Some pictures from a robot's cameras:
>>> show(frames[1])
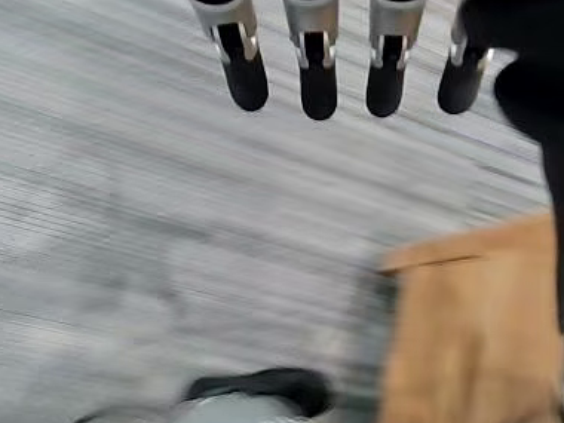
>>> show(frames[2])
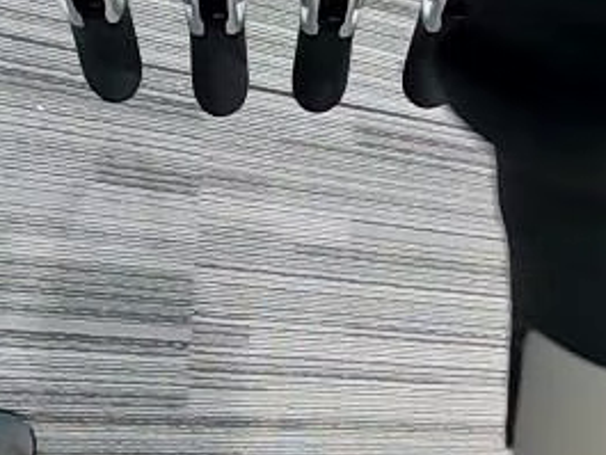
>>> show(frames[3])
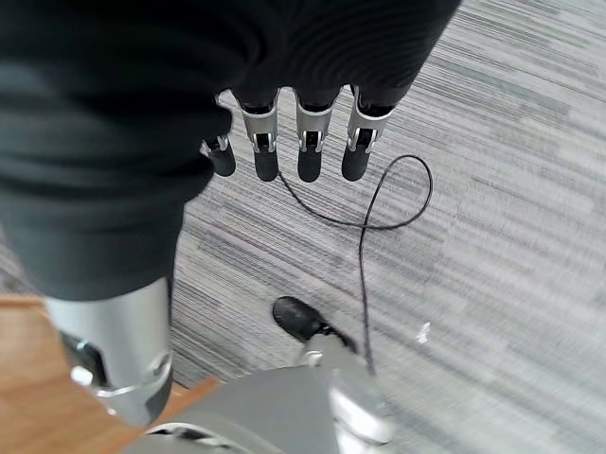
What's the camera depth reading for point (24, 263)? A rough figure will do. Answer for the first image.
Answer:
56 centimetres
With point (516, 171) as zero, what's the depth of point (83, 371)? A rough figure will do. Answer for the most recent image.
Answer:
-51 centimetres
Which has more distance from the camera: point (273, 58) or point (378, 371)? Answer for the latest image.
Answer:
Point (378, 371)
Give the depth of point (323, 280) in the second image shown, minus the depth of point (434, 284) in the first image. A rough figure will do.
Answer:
11 centimetres
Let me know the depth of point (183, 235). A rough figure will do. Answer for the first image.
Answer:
60 centimetres
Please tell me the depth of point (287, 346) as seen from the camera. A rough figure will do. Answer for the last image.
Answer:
58 centimetres
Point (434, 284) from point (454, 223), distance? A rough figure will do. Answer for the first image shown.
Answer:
15 centimetres
